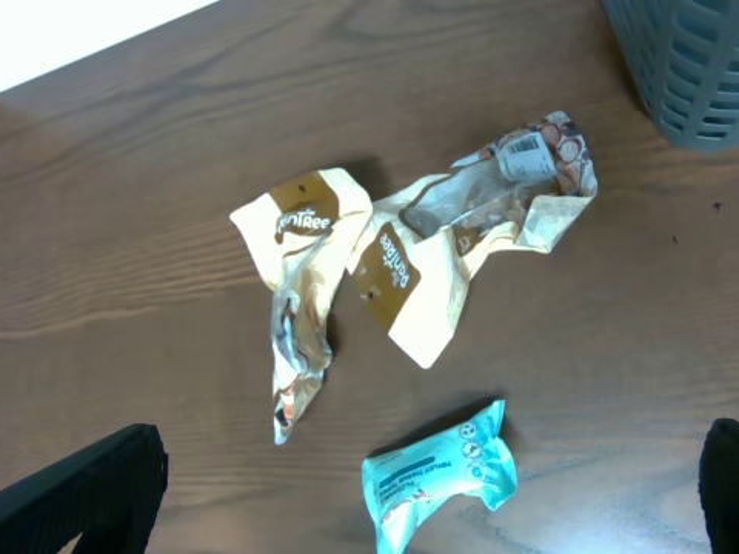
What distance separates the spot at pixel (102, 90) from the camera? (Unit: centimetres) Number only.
63.5
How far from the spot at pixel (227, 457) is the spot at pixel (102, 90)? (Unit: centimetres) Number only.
47.7
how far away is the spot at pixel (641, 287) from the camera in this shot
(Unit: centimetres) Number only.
35.6
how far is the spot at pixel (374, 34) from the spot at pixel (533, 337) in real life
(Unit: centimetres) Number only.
33.4
